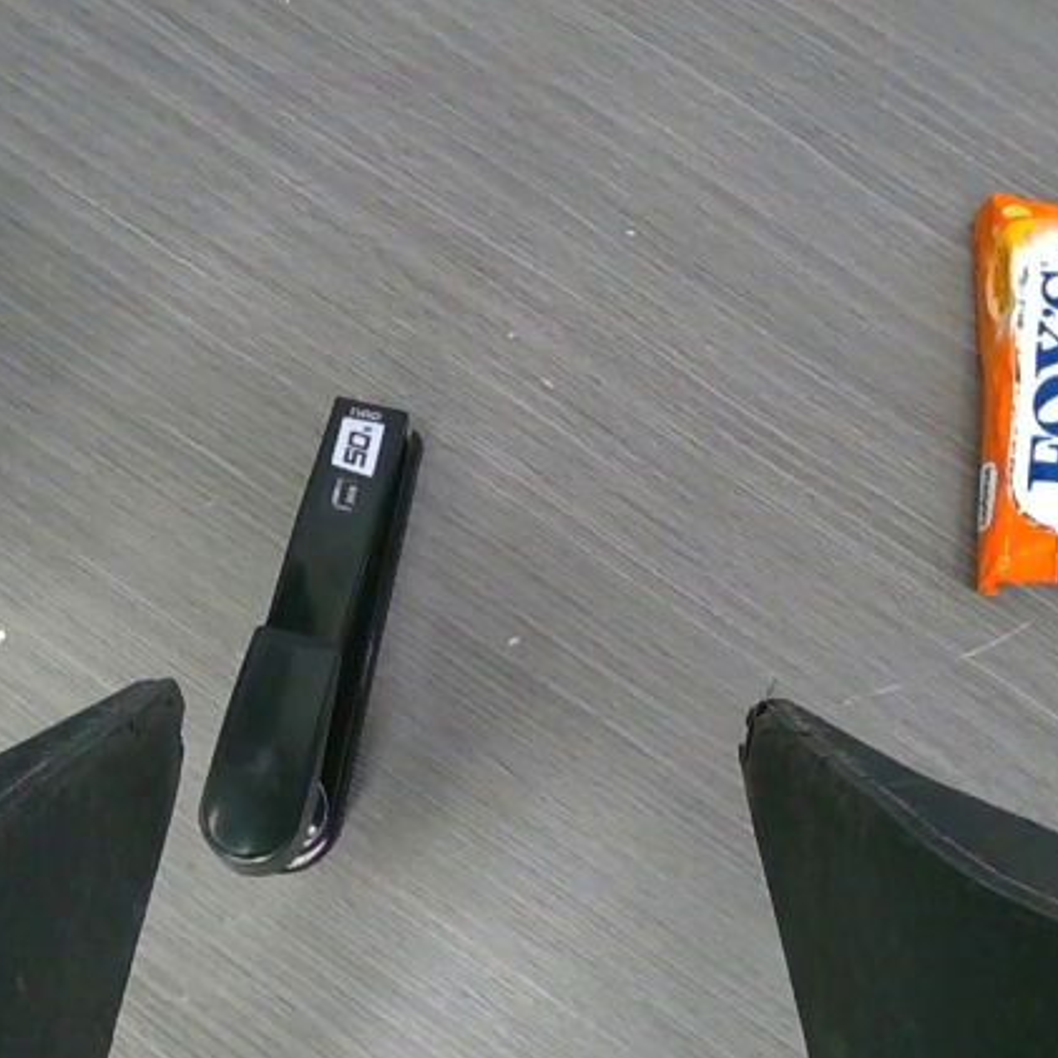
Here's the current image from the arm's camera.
> how long the black stapler located at <297, 709> in real life
(Unit: inches)
5.6in
